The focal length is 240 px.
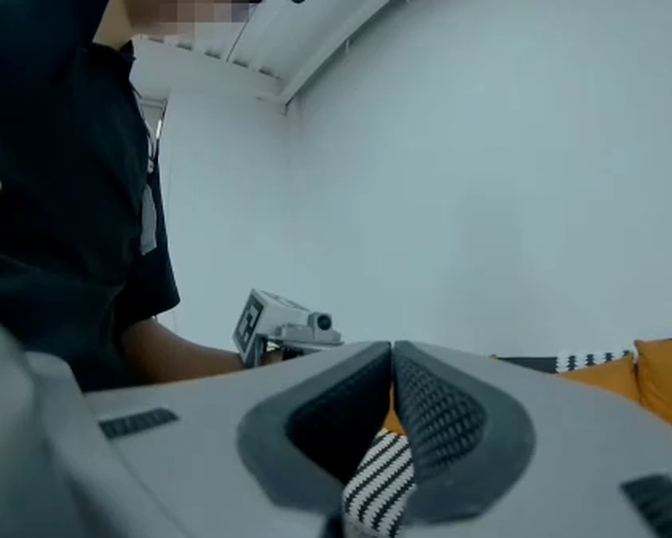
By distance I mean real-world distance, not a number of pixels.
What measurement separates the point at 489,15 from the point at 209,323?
7.361ft

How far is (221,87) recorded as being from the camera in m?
1.553

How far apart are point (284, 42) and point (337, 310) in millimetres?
2021

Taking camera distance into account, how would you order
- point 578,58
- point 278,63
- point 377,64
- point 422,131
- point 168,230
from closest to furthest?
point 578,58 < point 422,131 < point 377,64 < point 168,230 < point 278,63

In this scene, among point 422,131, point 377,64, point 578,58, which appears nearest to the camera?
point 578,58

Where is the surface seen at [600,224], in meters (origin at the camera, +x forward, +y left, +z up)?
(0.486, -0.851, 0.107)

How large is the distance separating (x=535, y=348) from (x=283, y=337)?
0.940 m

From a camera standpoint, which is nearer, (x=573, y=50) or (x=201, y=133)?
(x=573, y=50)

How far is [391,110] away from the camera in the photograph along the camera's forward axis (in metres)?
1.122

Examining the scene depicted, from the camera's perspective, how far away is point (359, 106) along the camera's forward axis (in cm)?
130.7

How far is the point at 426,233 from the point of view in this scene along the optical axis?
1.046m

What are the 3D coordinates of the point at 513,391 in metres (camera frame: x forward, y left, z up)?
(0.059, -0.051, -0.040)

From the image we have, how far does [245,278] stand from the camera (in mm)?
1632

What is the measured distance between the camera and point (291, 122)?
75.38 inches

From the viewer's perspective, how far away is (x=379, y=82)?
1165 mm

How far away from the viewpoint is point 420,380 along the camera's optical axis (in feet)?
0.292

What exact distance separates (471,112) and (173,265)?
1789 millimetres

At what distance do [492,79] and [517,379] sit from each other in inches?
46.82

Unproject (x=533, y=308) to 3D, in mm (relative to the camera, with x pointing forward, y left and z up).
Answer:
(711, -711, -179)

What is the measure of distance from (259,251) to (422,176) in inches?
47.67

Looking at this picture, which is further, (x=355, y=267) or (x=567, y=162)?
(x=355, y=267)

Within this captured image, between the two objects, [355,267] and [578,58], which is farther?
[355,267]

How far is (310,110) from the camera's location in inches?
68.28
